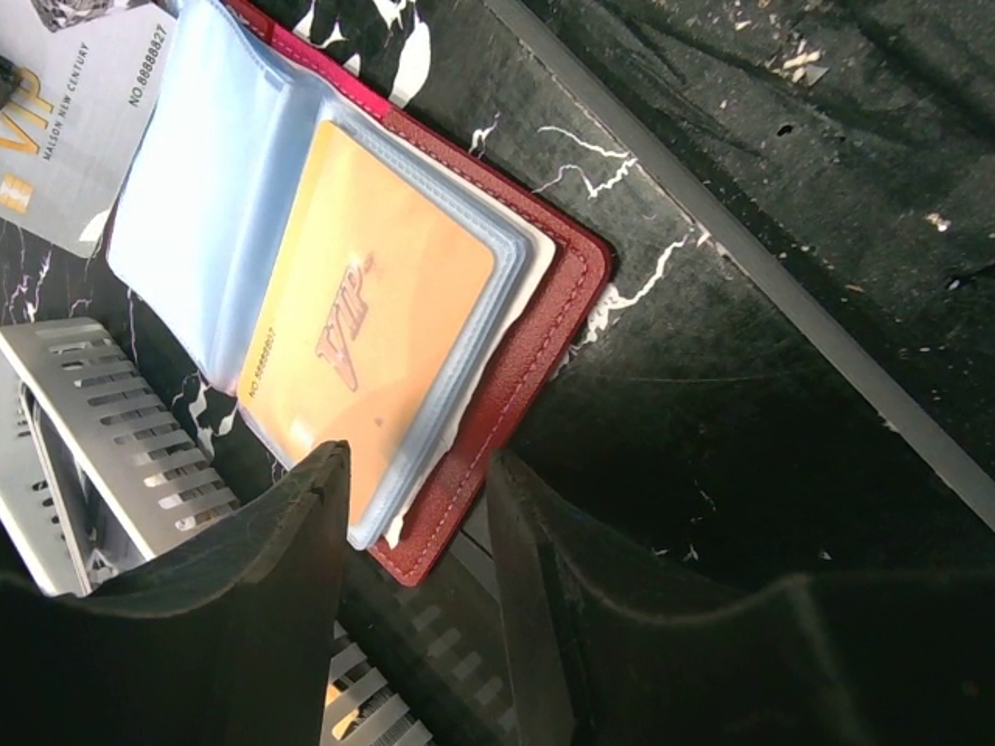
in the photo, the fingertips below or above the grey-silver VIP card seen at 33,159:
below
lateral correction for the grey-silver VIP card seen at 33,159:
left
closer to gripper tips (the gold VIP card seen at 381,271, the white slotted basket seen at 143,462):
the gold VIP card
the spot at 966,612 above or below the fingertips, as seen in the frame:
below
